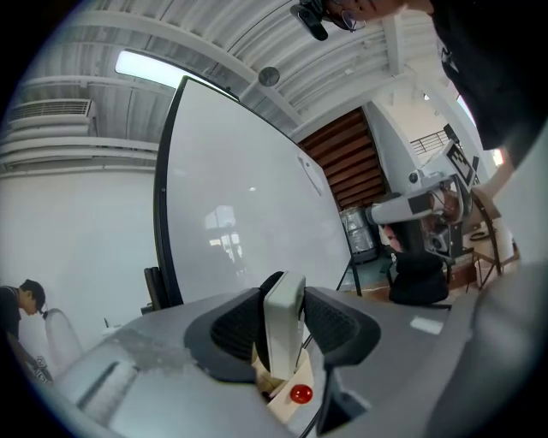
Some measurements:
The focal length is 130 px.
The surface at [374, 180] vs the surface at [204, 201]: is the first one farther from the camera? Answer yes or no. Yes
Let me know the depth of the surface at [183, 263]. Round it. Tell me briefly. About 16 centimeters.
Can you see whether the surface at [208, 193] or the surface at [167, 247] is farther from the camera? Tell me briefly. The surface at [208, 193], I'd say.
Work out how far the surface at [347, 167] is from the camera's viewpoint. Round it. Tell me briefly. About 234 centimeters.
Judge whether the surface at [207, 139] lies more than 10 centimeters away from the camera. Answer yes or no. Yes
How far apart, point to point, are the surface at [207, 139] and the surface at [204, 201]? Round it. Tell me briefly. Roughly 17 centimeters in a straight line.
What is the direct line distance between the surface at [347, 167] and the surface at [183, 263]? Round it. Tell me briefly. It's about 293 centimeters.
